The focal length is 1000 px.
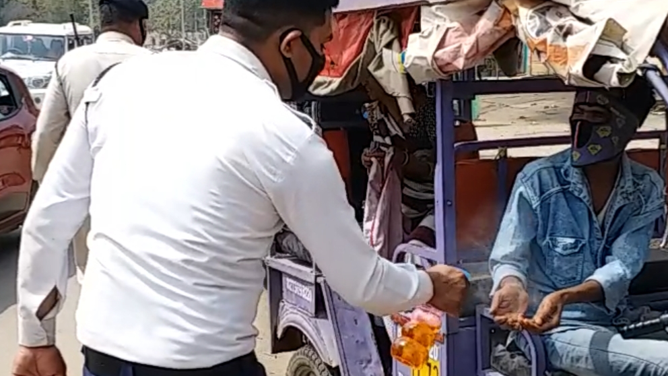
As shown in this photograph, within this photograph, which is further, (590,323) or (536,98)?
(536,98)

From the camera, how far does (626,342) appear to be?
307 centimetres

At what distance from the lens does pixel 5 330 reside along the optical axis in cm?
670

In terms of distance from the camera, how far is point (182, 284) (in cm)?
216

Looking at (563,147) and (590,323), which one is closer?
(590,323)

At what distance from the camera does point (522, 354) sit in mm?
3420

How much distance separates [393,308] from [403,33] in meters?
1.60

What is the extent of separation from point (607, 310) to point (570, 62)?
3.27 ft

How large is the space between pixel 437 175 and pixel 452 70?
47 centimetres

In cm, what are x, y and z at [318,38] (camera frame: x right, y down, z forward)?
(-4, -35, 238)

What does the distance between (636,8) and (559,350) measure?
1093 millimetres

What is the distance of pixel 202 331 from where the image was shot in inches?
85.6

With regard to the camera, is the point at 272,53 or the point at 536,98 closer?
the point at 272,53

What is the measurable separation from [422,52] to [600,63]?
2.30 ft

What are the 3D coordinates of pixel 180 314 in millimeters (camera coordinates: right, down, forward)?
(-332, 274, 2169)

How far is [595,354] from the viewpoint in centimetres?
304

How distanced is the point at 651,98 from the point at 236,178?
1771mm

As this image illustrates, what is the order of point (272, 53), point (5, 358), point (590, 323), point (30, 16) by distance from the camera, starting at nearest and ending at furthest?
1. point (272, 53)
2. point (590, 323)
3. point (5, 358)
4. point (30, 16)

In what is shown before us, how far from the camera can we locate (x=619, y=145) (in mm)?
3363

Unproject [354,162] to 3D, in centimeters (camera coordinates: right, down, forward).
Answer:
(11, -13, 533)

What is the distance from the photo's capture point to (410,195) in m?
4.54

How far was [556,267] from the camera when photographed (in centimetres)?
338

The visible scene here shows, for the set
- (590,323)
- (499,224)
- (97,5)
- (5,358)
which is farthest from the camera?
(5,358)
